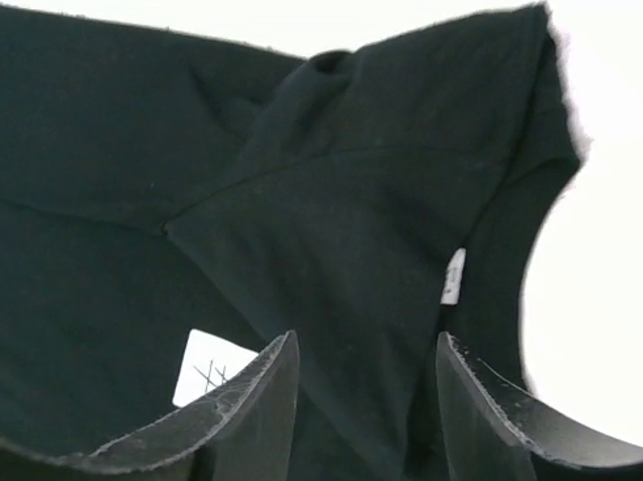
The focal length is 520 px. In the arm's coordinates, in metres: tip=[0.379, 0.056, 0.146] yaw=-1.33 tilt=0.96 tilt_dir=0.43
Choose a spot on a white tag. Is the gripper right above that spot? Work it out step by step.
White tag: pixel (456, 266)
Spot straight below the gripper: (432, 332)
Error right in the image ≈ 0.012 m
Error up in the image ≈ 0.035 m
Image right, in the arm's axes = (cos(yaw), sin(yaw)) = (cos(-1.33), sin(-1.33)) = (0.238, -0.971)
Image up, in the arm's axes = (-sin(yaw), cos(yaw)) = (0.971, 0.238)
Move = error right × image right + error up × image up = 0.012 × (0.238, -0.971) + 0.035 × (0.971, 0.238) = (0.037, -0.003) m
Target = tip + move = (0.379, 0.056) + (0.037, -0.003) = (0.416, 0.053) m
Distance to move = √(0.037² + (-0.003)²) = 0.037 m
Lined up (within 0.02 m)? 0.037 ≥ 0.02, so no
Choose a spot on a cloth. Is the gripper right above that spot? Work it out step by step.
Cloth: pixel (160, 185)
Spot straight below the gripper: (432, 332)
Error right in the image ≈ -0.174 m
Error up in the image ≈ 0.093 m
Image right, in the arm's axes = (cos(yaw), sin(yaw)) = (cos(-1.33), sin(-1.33)) = (0.238, -0.971)
Image up, in the arm's axes = (-sin(yaw), cos(yaw)) = (0.971, 0.238)
Move = error right × image right + error up × image up = -0.174 × (0.238, -0.971) + 0.093 × (0.971, 0.238) = (0.049, 0.191) m
Target = tip + move = (0.379, 0.056) + (0.049, 0.191) = (0.428, 0.247) m
Distance to move = √(0.049² + 0.191²) = 0.197 m
Lined up (within 0.02 m)? 0.197 ≥ 0.02, so no
